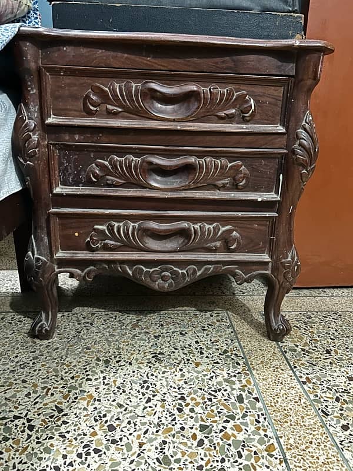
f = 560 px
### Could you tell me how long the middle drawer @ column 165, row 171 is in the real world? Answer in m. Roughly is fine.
Approximately 0.42 m.

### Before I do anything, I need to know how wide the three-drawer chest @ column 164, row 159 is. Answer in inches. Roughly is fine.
It's about 21 in across.

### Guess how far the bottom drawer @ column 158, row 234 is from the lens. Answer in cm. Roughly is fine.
That's 108 cm.

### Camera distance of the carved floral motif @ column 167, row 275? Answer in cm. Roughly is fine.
It's about 110 cm away.

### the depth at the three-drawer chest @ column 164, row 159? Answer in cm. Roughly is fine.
About 103 cm from the camera.

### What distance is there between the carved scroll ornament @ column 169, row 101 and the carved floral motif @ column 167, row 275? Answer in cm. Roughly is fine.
I'd say 33 cm.

